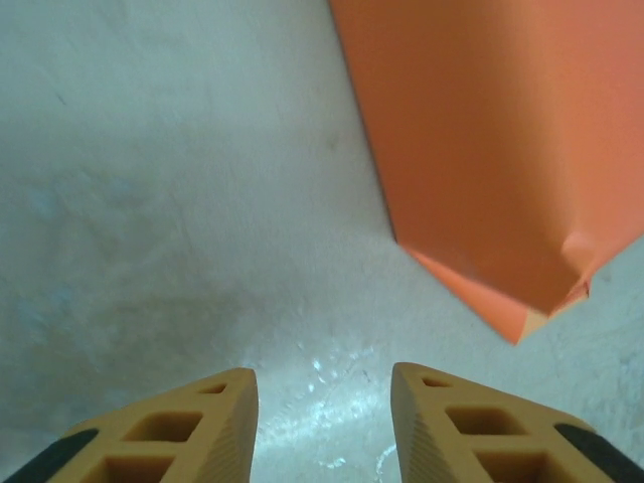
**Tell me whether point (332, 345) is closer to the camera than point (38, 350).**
no

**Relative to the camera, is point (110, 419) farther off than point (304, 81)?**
no

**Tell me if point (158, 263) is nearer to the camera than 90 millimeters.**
no

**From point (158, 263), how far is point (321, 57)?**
95 millimeters

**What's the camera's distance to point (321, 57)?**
148 millimeters

